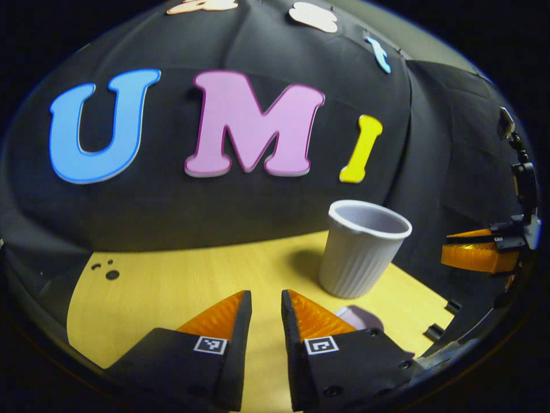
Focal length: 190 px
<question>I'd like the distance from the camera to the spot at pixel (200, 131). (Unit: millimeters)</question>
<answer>about 244 millimetres</answer>
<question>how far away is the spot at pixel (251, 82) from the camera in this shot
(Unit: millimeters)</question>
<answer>about 240 millimetres</answer>
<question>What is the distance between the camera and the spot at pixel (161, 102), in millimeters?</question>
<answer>about 191 millimetres</answer>
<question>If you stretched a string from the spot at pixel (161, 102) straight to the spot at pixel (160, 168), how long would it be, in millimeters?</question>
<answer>about 121 millimetres</answer>
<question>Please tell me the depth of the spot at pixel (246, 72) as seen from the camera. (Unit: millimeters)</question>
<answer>about 226 millimetres</answer>
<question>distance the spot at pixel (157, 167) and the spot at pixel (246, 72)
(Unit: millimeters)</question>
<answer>about 233 millimetres</answer>
